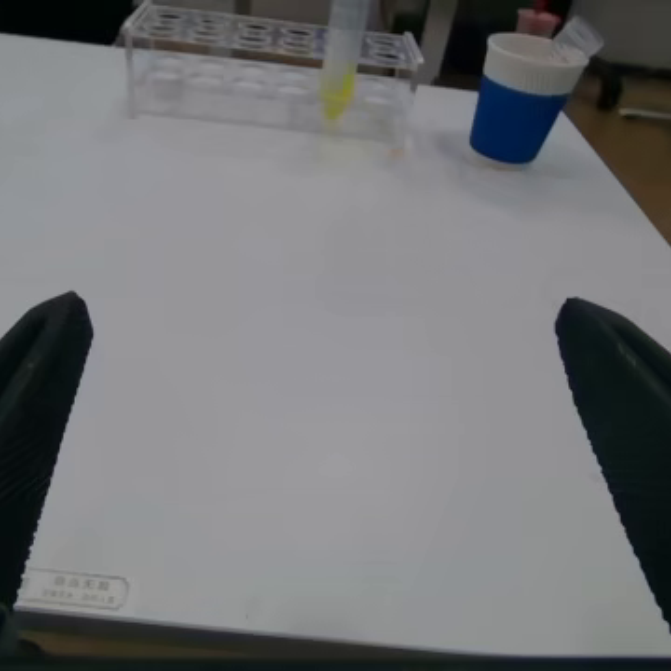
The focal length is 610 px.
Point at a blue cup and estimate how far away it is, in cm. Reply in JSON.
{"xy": [530, 73], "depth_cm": 45.0}
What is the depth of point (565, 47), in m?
0.48
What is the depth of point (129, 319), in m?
0.33
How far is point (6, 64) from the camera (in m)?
0.58
